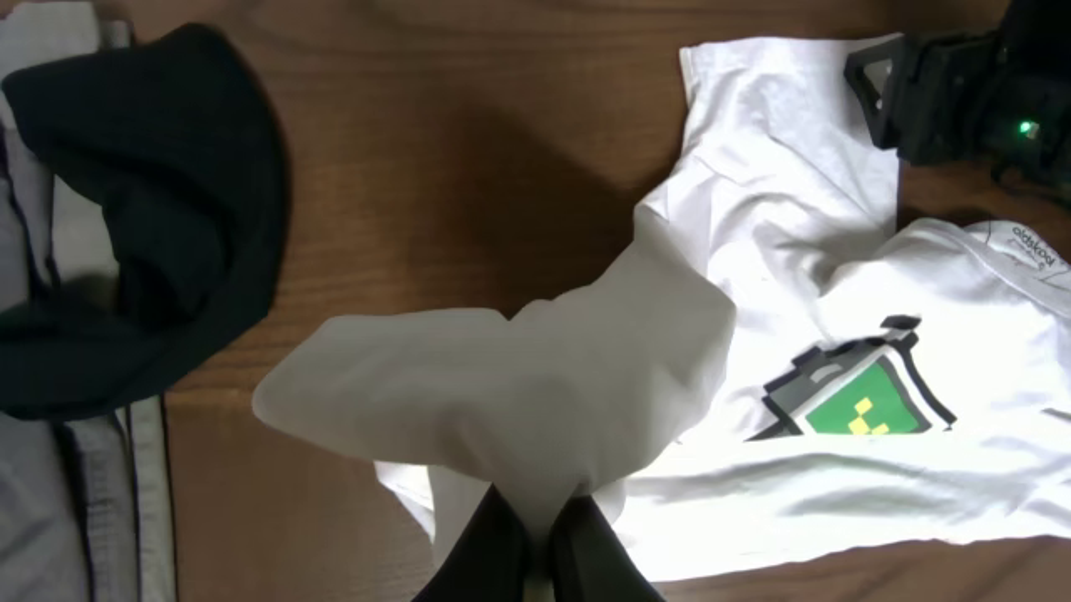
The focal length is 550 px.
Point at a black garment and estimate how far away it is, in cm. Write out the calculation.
Location: (146, 124)
Edge pixels: (141, 398), (146, 45)
Size in the image = sqrt((146 - 141)^2 + (398 - 45)^2) = 353 px
Actual size ≈ 21.4 cm
Distance from the camera = focal length * actual size / size in the image = 550 * 21.4 / 353 = 33.3 cm
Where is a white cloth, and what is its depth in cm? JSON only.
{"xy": [775, 199], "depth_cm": 36.5}
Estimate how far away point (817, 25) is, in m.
0.386
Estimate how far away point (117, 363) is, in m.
0.287
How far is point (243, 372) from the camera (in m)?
0.332
